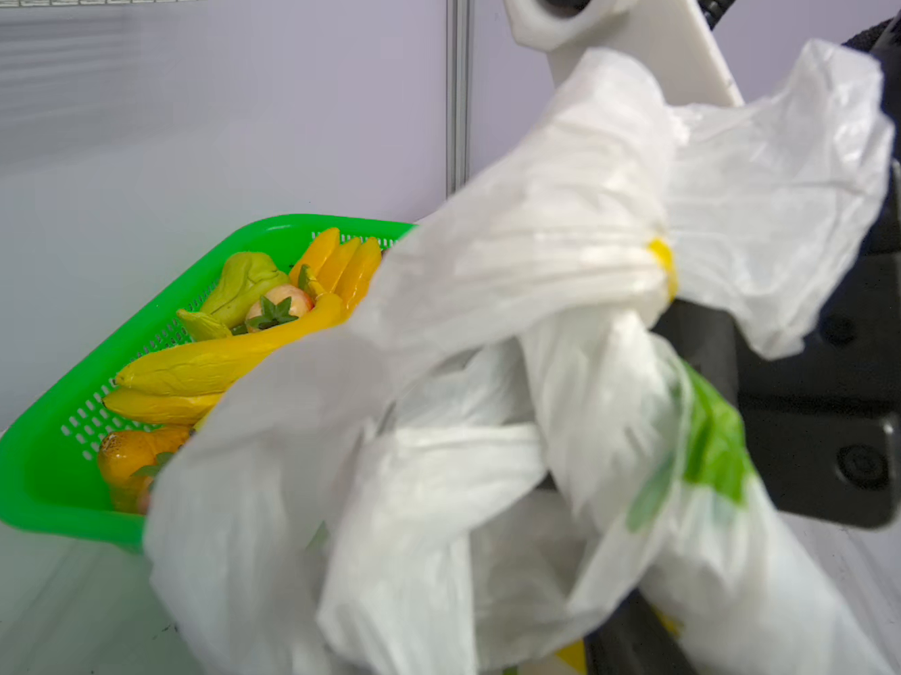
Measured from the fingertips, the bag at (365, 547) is two inches away.
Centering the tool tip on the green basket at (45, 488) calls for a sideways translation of ten inches to the left.
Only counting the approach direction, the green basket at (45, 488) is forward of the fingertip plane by six inches.
